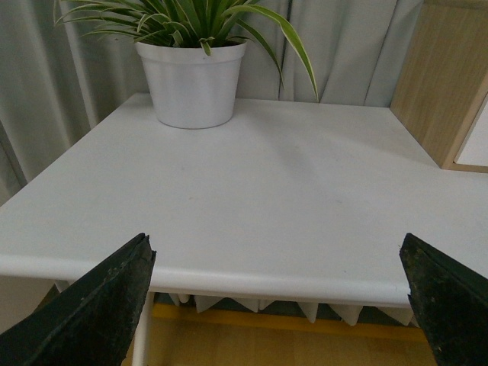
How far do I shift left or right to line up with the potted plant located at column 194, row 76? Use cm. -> Roughly 8 cm to the left.
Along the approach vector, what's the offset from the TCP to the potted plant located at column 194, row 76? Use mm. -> Looks like 405 mm.
